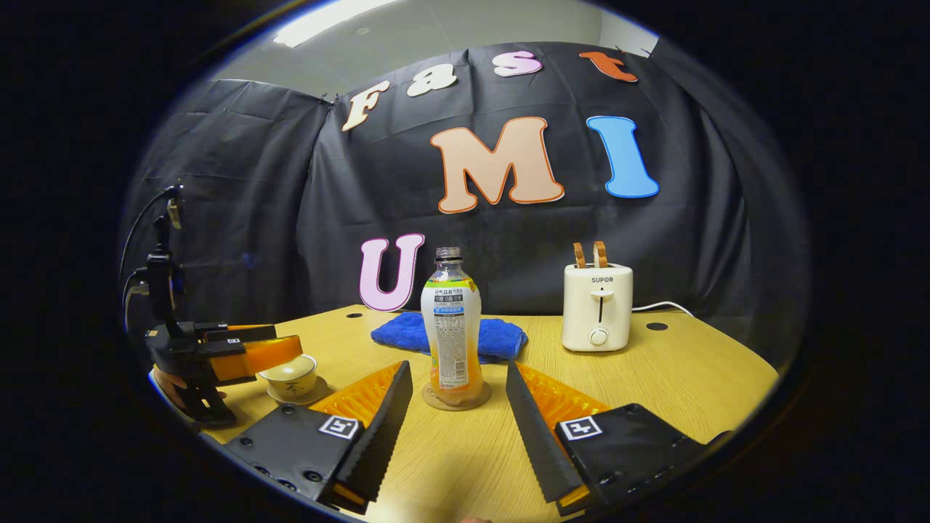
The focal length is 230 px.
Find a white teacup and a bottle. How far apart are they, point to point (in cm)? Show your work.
White teacup: at (292, 376), depth ≈ 19.1 cm
Bottle: at (450, 298), depth ≈ 22.1 cm
Offset in the image plane ≈ 22.9 cm
Depth offset = 22.1 - 19.1 = 3.0 cm
Total distance = sqrt(offset in the image plane^2 + depth offset^2) = sqrt(22.9^2 + 3.0^2) = 23.1 cm
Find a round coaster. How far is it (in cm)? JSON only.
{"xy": [434, 402], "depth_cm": 25.4}
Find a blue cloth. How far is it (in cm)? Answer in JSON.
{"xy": [402, 333], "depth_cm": 48.1}
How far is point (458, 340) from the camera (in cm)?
22.6
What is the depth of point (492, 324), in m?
0.470
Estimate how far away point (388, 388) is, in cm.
10.2
